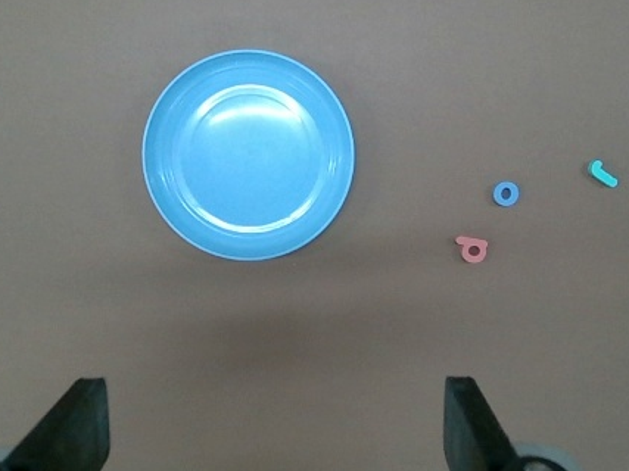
Prompt: left or right of the jaws: the blue plate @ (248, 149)
Answer in a sentence.
Response: With respect to the fingers, the blue plate is located on the left.

Prompt: To get the blue plate straight ahead of the gripper, up or down in its camera view? Answer in a sentence.
Response: To point straight at the blue plate, the robot's hand shifts in its camera picture up.

Prompt: Give the along-axis distance from the fingertip plane to the blue plate. Answer in a sentence.
Response: In the pointing direction, the distance still to close between the jaws and the blue plate is 39.3 centimetres.

